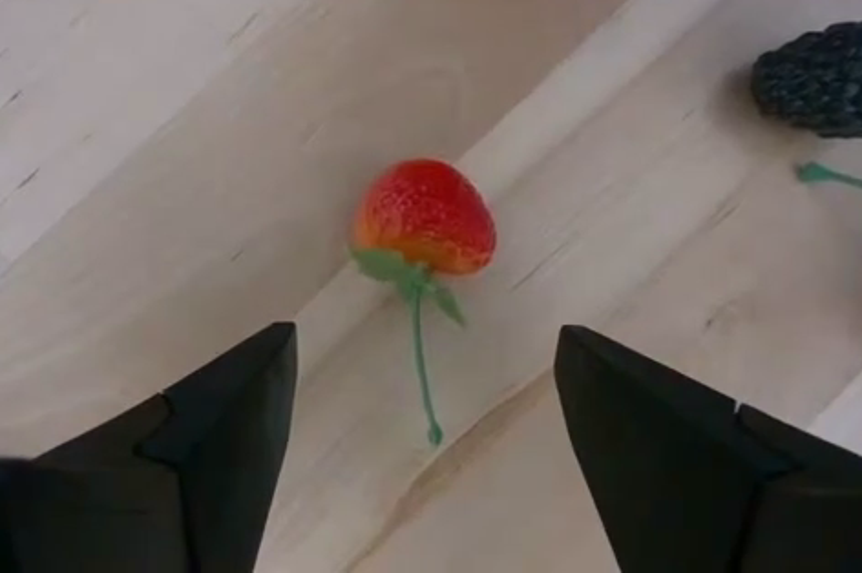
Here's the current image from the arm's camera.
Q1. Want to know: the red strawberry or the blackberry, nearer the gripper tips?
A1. The red strawberry

